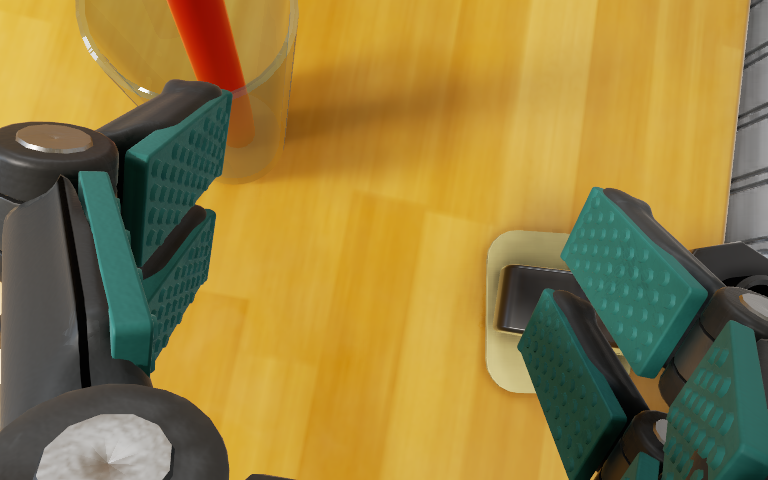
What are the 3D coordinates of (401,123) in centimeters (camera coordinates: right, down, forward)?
(1.1, -7.4, 34.9)

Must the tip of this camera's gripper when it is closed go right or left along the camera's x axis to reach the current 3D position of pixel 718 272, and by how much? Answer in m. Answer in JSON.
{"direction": "right", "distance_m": 0.143}

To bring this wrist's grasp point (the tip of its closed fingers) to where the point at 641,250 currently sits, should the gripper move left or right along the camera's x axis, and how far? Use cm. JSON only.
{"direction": "right", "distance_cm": 4.8}

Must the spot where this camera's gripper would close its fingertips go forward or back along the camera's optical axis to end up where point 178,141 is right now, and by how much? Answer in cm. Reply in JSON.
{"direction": "back", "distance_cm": 3.6}

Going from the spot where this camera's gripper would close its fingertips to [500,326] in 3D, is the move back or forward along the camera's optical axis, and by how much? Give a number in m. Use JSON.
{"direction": "forward", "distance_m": 0.188}

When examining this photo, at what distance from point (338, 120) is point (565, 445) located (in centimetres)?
26.3

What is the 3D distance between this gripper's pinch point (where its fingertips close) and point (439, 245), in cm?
21.4

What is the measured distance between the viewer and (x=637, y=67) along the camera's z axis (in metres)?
0.38

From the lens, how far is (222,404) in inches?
12.12

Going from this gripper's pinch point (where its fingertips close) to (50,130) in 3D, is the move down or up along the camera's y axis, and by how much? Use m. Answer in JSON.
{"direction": "up", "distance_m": 0.018}

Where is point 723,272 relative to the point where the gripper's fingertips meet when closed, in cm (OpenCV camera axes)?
(14.5, 1.1, 10.9)

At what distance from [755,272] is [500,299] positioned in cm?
12.7

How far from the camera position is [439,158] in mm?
349

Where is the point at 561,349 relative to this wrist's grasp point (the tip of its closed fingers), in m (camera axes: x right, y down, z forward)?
(0.040, 0.023, 0.001)

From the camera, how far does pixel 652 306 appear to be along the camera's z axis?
10.1cm

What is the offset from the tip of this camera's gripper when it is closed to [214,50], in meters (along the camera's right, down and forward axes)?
(-0.068, -0.076, 0.084)

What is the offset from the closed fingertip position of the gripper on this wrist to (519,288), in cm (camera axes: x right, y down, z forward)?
(7.6, 2.5, 18.7)

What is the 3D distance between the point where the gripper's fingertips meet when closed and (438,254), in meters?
0.21

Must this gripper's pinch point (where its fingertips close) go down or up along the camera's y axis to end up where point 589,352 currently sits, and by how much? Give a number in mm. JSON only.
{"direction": "down", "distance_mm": 22}
